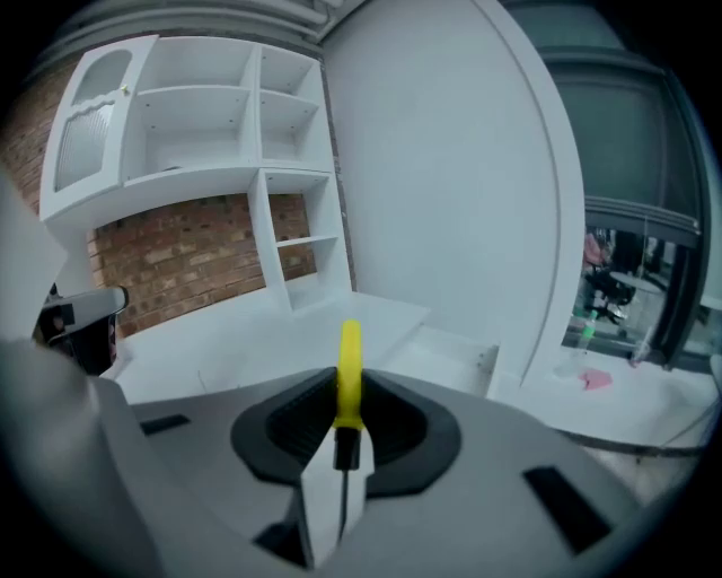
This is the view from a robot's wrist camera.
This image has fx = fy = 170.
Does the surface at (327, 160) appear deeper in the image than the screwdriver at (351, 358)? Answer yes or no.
yes
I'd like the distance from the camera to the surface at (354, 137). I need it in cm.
76
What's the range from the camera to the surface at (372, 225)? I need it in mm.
877
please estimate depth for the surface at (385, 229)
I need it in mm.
832
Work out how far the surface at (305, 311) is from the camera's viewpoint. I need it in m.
0.59
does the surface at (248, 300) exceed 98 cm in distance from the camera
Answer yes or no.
no
